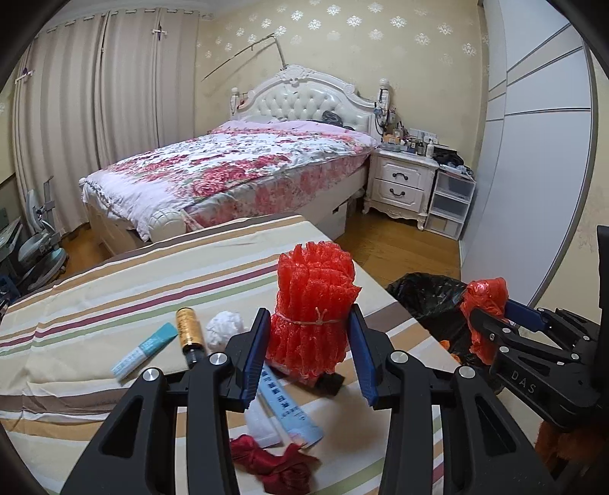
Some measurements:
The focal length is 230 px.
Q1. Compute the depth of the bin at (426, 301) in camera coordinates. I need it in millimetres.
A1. Its depth is about 406 millimetres.

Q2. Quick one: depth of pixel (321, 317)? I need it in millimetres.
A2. Its depth is about 111 millimetres.

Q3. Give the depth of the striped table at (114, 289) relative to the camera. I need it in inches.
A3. 10.1 inches from the camera.

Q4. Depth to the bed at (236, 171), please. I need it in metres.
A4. Its depth is about 0.715 metres.

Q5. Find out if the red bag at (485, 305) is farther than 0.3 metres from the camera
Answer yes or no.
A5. No.

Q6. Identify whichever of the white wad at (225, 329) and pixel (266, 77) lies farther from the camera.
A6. I think pixel (266, 77).

